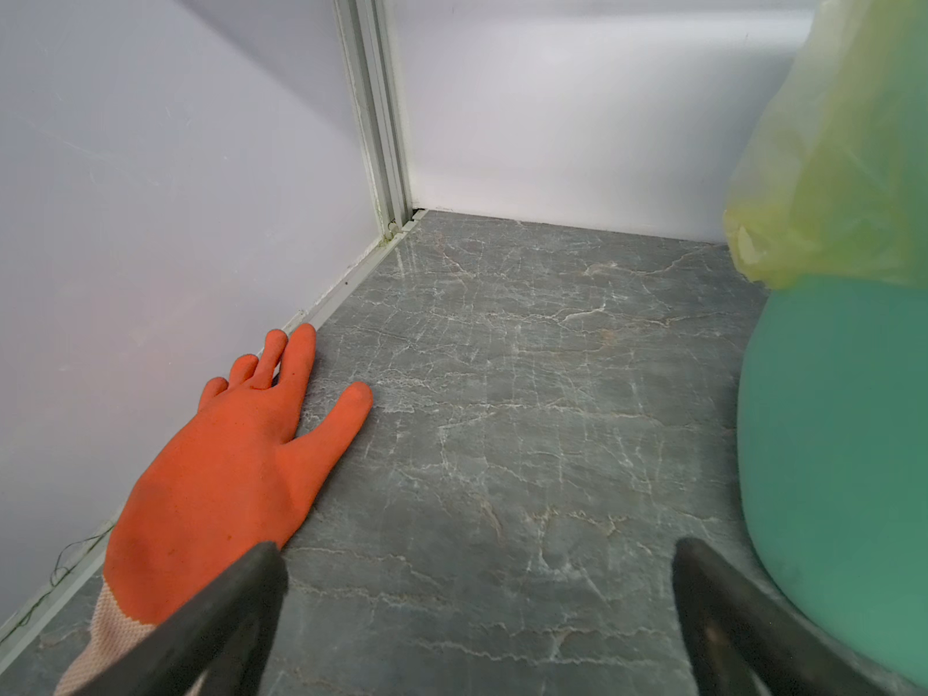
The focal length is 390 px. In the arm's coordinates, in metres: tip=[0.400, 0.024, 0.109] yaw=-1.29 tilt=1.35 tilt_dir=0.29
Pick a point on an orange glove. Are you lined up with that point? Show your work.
Orange glove: pixel (228, 486)
Going straight down, the gripper lands at: (478, 681)
Gap right in the image ≈ -0.126 m
Gap up in the image ≈ 0.073 m
Image right, in the arm's axes = (cos(yaw), sin(yaw)) = (cos(-1.29), sin(-1.29)) = (0.277, -0.961)
Image up, in the arm's axes = (-sin(yaw), cos(yaw)) = (0.961, 0.277)
Move = gap right × image right + gap up × image up = -0.126 × (0.277, -0.961) + 0.073 × (0.961, 0.277) = (0.035, 0.141) m
New position = tip + move = (0.400, 0.024) + (0.035, 0.141) = (0.435, 0.165) m
Distance to move = √(0.035² + 0.141²) = 0.145 m
Lined up (within 0.02 m)? 0.145 ≥ 0.02, so no
